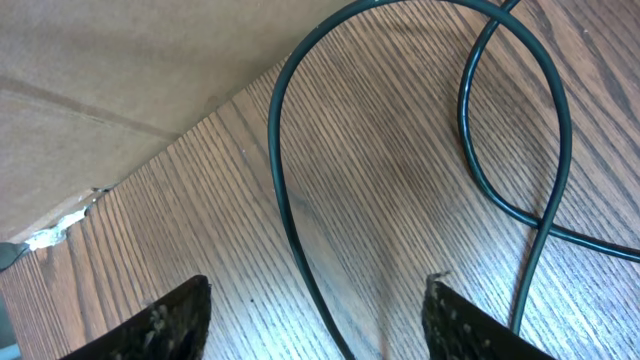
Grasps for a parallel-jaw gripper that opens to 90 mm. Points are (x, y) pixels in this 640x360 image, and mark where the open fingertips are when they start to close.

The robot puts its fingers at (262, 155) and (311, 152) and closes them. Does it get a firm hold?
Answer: Yes

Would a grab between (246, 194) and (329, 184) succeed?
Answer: Yes

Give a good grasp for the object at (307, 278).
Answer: [[265, 210], [311, 203]]

